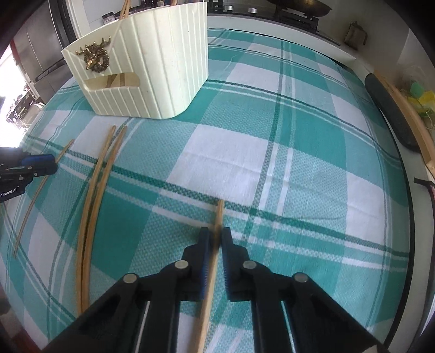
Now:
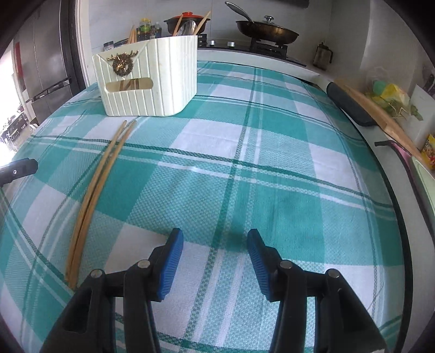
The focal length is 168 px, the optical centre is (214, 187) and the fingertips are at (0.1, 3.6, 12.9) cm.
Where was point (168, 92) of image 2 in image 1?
[162, 88]
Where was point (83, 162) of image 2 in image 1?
[70, 192]
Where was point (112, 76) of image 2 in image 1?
[88, 72]
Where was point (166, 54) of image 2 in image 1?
[152, 36]
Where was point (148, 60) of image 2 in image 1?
[127, 49]
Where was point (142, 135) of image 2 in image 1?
[134, 153]
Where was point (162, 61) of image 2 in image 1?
[147, 47]
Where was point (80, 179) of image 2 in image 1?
[70, 218]
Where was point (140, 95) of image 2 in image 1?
[126, 93]
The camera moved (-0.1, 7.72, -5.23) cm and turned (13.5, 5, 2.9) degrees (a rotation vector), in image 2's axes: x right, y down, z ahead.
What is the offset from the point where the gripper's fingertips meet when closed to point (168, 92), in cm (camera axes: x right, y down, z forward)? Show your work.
Match in image 1: (162, 88)
Lens distortion: too large to triangulate
Depth ≈ 20.2 cm
Right of the camera ≈ -6.5 cm
Down from the camera ≈ -13.5 cm
Offset = (right, down, depth) - fingertips = (-6.5, -13.5, 20.2) - (0.1, 3.6, 12.9) = (-6.6, -17.1, 7.3) cm
Between the fingers? no
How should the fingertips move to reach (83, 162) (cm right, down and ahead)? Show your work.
Match in image 1: (70, 192)
Lens distortion: too large to triangulate
Depth ≈ 17.0 cm
Right of the camera ≈ -17.3 cm
Down from the camera ≈ -3.3 cm
Offset = (right, down, depth) - fingertips = (-17.3, -3.3, 17.0) - (0.1, 3.6, 12.9) = (-17.4, -6.9, 4.1) cm
Between the fingers? no
